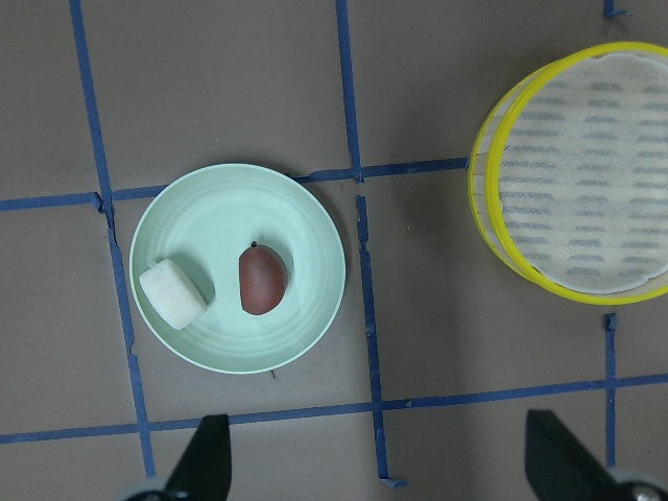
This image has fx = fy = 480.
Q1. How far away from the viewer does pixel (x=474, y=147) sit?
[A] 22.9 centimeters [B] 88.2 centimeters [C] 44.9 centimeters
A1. [C]

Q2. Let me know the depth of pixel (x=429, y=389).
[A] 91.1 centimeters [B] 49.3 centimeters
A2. [B]

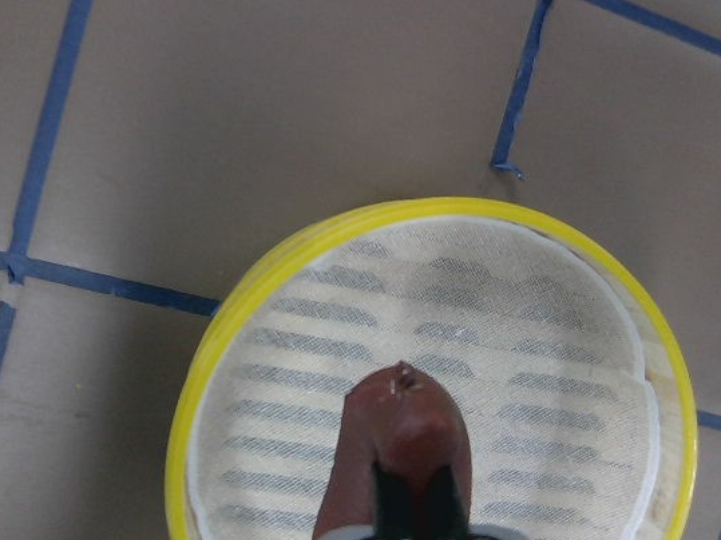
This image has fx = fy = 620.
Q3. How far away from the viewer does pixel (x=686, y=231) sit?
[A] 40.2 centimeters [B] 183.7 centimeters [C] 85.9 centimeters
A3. [A]

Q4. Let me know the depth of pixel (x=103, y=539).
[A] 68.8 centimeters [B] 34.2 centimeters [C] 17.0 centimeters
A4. [B]

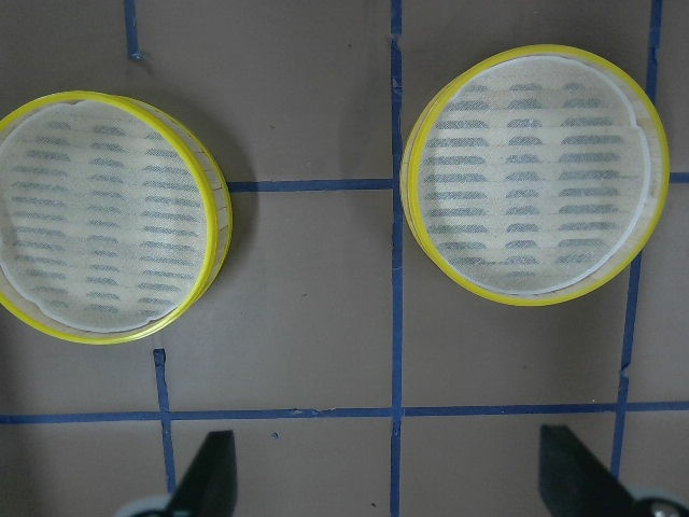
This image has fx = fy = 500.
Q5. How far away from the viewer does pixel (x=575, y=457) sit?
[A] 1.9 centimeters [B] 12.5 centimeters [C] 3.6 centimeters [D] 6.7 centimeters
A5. [B]

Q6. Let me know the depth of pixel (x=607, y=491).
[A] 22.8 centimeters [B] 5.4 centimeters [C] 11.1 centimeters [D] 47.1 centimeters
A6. [C]

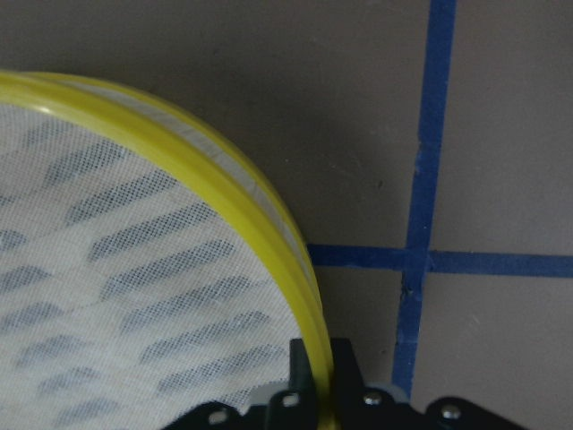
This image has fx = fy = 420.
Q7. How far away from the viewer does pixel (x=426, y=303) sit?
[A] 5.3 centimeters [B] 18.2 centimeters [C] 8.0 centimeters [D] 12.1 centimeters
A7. [B]

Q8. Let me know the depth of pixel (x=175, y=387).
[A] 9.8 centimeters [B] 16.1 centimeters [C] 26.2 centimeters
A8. [B]

